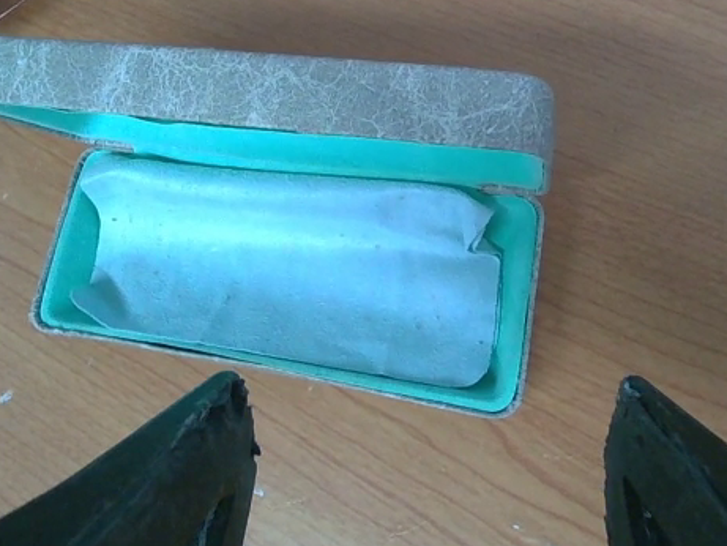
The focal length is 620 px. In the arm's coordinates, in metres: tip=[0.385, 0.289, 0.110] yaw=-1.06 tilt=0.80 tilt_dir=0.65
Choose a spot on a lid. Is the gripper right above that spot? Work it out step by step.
Lid: at (289, 112)
Going straight down, the gripper lands at: (476, 391)
Error right in the picture ~ -0.032 m
Error up in the picture ~ 0.058 m
Picture right, in the arm's axes = (cos(yaw), sin(yaw)) = (cos(-1.06), sin(-1.06)) = (0.489, -0.872)
Picture up, in the arm's axes = (-sin(yaw), cos(yaw)) = (0.872, 0.489)
Move = error right * picture right + error up * picture up = -0.032 * (0.489, -0.872) + 0.058 * (0.872, 0.489) = (0.035, 0.056) m
Goal = tip + move = (0.385, 0.289) + (0.035, 0.056) = (0.420, 0.345) m
Distance to move = sqrt(0.035**2 + 0.056**2) = 0.066 m
Lined up (within 0.02 m)? 0.066 >= 0.02, so no
